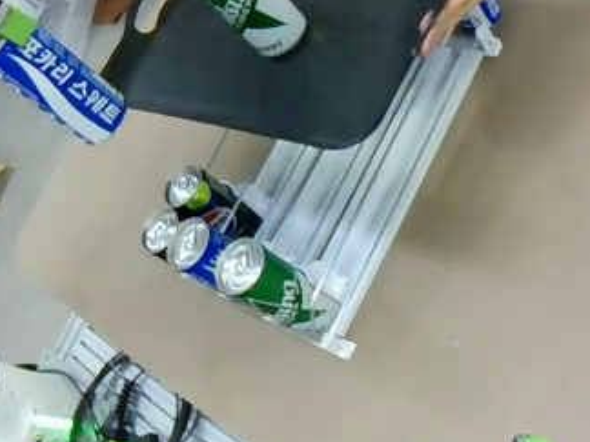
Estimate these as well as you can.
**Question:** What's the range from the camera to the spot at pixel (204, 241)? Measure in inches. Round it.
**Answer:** The camera is 24 in from the spot at pixel (204, 241).

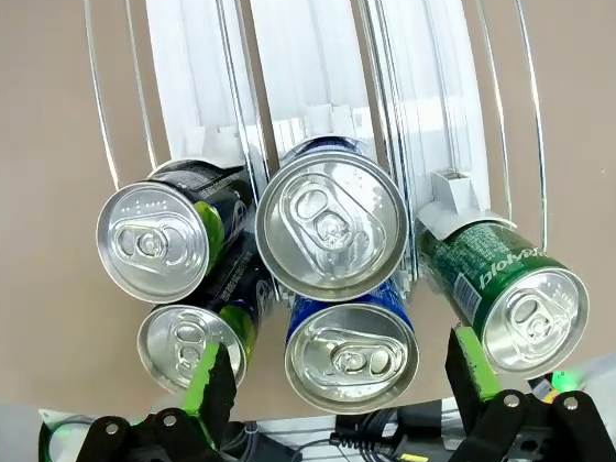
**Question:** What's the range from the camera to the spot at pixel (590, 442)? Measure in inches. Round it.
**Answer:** The camera is 3 in from the spot at pixel (590, 442).

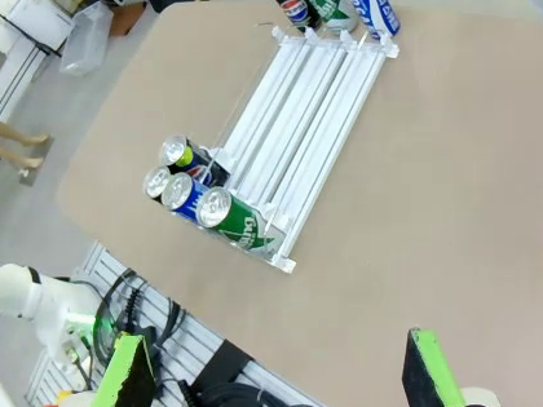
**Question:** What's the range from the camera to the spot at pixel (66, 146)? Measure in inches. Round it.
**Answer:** The camera is 121 in from the spot at pixel (66, 146).

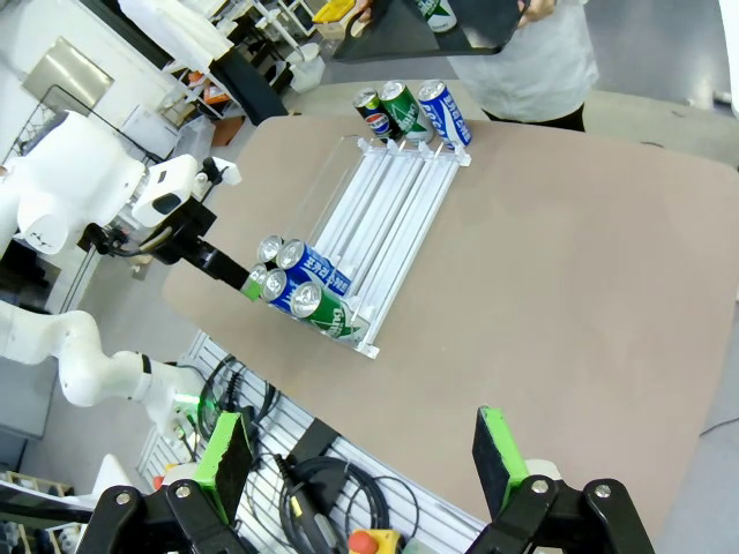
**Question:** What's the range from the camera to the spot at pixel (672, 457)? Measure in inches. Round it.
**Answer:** The camera is 15 in from the spot at pixel (672, 457).

